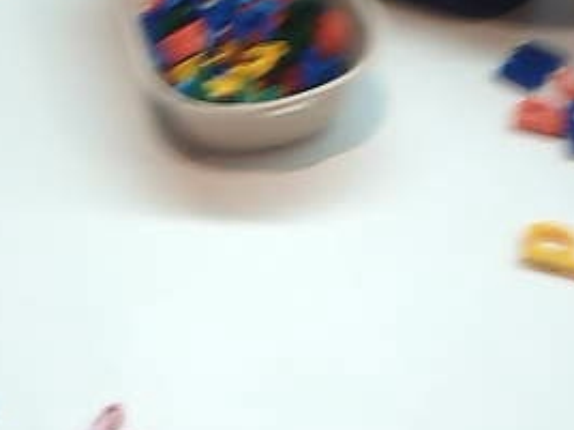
**Can you tell how far the surface at 414,345 is from the camera? Use a full sentence.**
In this image, the depth of the surface at 414,345 is roughly 15.5 inches.

**What is the true 3D distance from the surface at 414,345 to the surface at 48,401? Use a full sentence.**
The vector from the surface at 414,345 to the surface at 48,401 has a length of 5.6 inches.

**How far off is the surface at 20,328 from whoever took this picture? Use a full sentence.**
The surface at 20,328 has a depth from the camera of 15.2 inches.

**how far away is the surface at 48,401 from the camera in this shot
Use a full sentence.**
The z-distance from the camera to the surface at 48,401 is 14.4 inches.

**what is distance of the surface at 371,75 to the camera
Use a full sentence.**
The surface at 371,75 lies at roughly 19.8 inches from the camera.

**Estimate how far from the lens the surface at 506,48 is. Use a full sentence.**
From the look of it, the surface at 506,48 is 20.6 inches from the camera.

